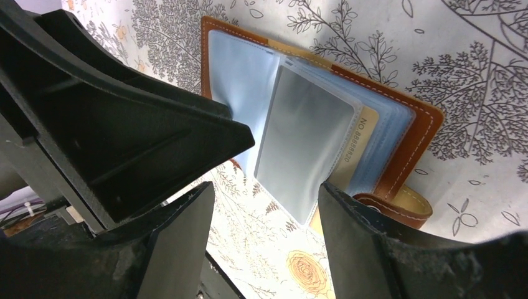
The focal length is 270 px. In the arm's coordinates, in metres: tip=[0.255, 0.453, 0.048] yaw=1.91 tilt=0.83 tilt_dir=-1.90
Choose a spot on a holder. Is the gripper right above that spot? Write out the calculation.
Holder: at (423, 124)
Where the gripper would land: (292, 169)
Offset right in the picture ≈ 0.063 m
Offset up in the picture ≈ 0.038 m
Picture right, in the arm's axes = (cos(yaw), sin(yaw)) = (cos(1.91), sin(1.91)) = (-0.333, 0.943)
Picture up, in the arm's axes = (-sin(yaw), cos(yaw)) = (-0.943, -0.333)
Move = offset right × picture right + offset up × picture up = 0.063 × (-0.333, 0.943) + 0.038 × (-0.943, -0.333) = (-0.057, 0.047) m
Goal = tip + move = (0.255, 0.453) + (-0.057, 0.047) = (0.198, 0.500) m
Distance to move = √((-0.057)² + 0.047²) = 0.074 m
Lined up (within 0.02 m)? 0.074 ≥ 0.02, so no
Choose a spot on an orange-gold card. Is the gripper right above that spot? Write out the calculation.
Orange-gold card: at (359, 146)
Where the gripper would land: (292, 169)
Offset right in the picture ≈ 0.041 m
Offset up in the picture ≈ 0.027 m
Picture right, in the arm's axes = (cos(yaw), sin(yaw)) = (cos(1.91), sin(1.91)) = (-0.333, 0.943)
Picture up, in the arm's axes = (-sin(yaw), cos(yaw)) = (-0.943, -0.333)
Move = offset right × picture right + offset up × picture up = 0.041 × (-0.333, 0.943) + 0.027 × (-0.943, -0.333) = (-0.039, 0.030) m
Goal = tip + move = (0.255, 0.453) + (-0.039, 0.030) = (0.216, 0.483) m
Distance to move = √((-0.039)² + 0.030²) = 0.049 m
Lined up (within 0.02 m)? 0.049 ≥ 0.02, so no
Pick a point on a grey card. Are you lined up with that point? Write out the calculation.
Grey card: at (305, 143)
Where the gripper would land: (292, 169)
Offset right in the picture ≈ 0.009 m
Offset up in the picture ≈ 0.019 m
Picture right, in the arm's axes = (cos(yaw), sin(yaw)) = (cos(1.91), sin(1.91)) = (-0.333, 0.943)
Picture up, in the arm's axes = (-sin(yaw), cos(yaw)) = (-0.943, -0.333)
Move = offset right × picture right + offset up × picture up = 0.009 × (-0.333, 0.943) + 0.019 × (-0.943, -0.333) = (-0.021, 0.002) m
Goal = tip + move = (0.255, 0.453) + (-0.021, 0.002) = (0.234, 0.455) m
Distance to move = √((-0.021)² + 0.002²) = 0.021 m
Lined up (within 0.02 m)? 0.021 ≥ 0.02, so no
